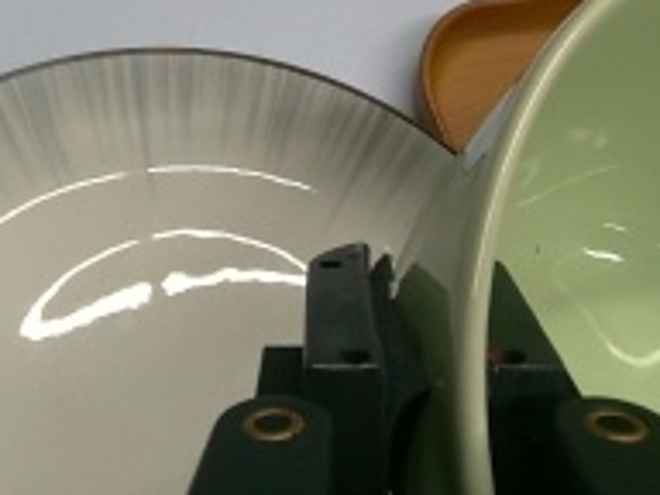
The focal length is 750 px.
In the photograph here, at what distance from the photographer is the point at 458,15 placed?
8.88 inches

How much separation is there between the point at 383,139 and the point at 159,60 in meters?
0.057

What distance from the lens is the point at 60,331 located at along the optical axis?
16.8cm

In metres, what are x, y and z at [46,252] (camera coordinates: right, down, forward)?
(-0.065, 0.001, 0.172)

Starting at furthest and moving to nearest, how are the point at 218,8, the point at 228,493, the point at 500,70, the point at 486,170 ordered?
1. the point at 500,70
2. the point at 218,8
3. the point at 486,170
4. the point at 228,493

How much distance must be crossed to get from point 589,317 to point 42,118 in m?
0.133

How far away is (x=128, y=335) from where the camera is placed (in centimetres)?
17.2

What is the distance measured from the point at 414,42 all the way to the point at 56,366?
5.60 inches

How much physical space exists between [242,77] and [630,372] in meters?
0.115

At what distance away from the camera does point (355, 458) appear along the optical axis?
0.256 ft

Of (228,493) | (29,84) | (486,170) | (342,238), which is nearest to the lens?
(228,493)

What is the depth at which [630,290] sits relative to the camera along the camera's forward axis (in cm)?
17.4

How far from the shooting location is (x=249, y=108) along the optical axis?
7.22 inches

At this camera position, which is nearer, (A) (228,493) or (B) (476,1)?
(A) (228,493)

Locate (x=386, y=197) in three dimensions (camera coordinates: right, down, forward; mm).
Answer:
(14, -13, 192)

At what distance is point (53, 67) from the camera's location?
164mm

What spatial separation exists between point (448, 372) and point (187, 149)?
0.122 meters

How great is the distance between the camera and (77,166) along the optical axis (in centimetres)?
17.5

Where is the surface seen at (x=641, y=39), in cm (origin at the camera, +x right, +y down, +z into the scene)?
(5.1, -3.4, 12.4)

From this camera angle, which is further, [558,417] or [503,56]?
[503,56]

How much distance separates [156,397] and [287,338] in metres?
0.034

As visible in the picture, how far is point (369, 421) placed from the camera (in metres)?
0.078
